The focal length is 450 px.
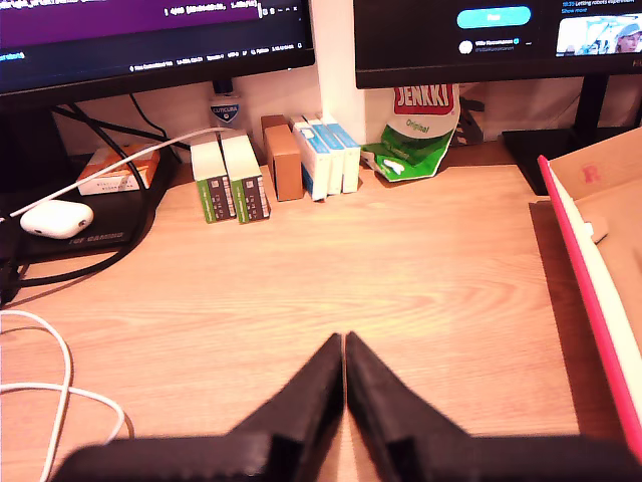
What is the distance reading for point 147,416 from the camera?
0.902 ft

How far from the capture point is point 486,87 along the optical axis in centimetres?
58.5

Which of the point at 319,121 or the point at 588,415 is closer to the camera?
the point at 588,415

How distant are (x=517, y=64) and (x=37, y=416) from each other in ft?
1.61

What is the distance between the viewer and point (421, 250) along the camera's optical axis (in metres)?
0.40

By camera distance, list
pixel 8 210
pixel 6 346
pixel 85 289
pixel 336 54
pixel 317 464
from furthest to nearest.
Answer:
1. pixel 336 54
2. pixel 8 210
3. pixel 85 289
4. pixel 6 346
5. pixel 317 464

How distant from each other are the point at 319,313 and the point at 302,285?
0.04 meters

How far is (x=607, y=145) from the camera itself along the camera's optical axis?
0.39 metres

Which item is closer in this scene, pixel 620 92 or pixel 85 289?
pixel 85 289

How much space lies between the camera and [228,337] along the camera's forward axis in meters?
0.33

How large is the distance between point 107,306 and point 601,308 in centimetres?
35.0

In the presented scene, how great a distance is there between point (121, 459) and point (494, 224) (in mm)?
420

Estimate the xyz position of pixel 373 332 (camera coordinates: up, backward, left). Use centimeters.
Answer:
(-5.8, -31.9, -2.9)

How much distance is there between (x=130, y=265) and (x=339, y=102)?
13.11 inches

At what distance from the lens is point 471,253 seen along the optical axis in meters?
0.39

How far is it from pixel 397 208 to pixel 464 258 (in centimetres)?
11.1

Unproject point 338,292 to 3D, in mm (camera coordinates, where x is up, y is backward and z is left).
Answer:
(-34, -361, -5)

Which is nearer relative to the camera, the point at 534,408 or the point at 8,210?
the point at 534,408

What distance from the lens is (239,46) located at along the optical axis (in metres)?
0.49

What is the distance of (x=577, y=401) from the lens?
0.855ft

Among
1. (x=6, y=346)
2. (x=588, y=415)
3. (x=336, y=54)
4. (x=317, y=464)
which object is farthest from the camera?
(x=336, y=54)

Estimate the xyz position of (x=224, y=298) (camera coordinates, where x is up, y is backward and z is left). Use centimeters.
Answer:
(-3.9, -36.5, 8.7)

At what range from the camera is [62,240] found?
443 millimetres
